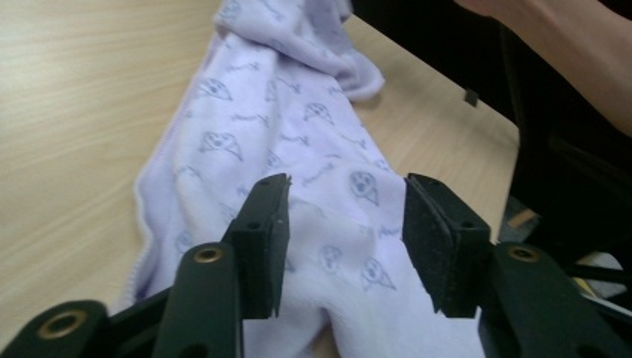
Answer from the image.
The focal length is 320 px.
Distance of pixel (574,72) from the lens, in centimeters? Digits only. 32.5
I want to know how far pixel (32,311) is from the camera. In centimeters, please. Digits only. 14.2
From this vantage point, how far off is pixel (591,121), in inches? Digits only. 15.9
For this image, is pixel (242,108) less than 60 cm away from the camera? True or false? true
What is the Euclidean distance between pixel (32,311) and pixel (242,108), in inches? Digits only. 6.4
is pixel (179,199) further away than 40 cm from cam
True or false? false
